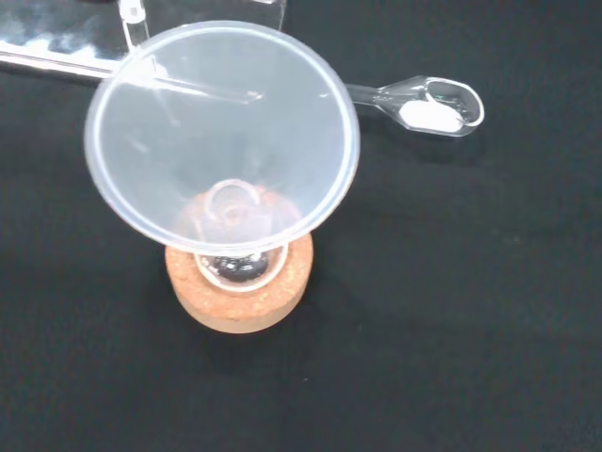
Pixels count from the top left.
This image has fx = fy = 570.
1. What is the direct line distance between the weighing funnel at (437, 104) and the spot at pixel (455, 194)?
6.5 cm
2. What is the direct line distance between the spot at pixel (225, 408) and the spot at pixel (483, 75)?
28.6 cm
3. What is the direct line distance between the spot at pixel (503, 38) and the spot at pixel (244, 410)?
32.1 cm
